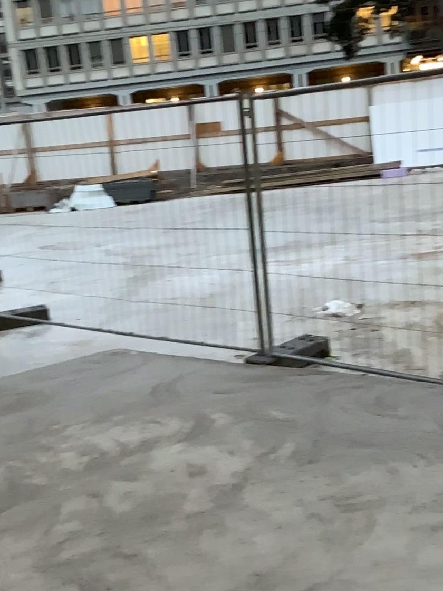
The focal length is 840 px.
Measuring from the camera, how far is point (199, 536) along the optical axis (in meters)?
3.20

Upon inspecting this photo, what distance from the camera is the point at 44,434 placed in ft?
15.8

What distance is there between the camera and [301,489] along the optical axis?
140 inches

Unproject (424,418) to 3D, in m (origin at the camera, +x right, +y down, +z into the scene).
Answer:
(1.05, 0.63, 4.29)

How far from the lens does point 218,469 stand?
3.91 metres

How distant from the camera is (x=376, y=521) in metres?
3.15

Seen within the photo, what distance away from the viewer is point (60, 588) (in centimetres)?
291

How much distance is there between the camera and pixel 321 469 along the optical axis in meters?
3.76

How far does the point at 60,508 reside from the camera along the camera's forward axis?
3661 mm

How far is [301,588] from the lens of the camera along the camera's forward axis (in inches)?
107
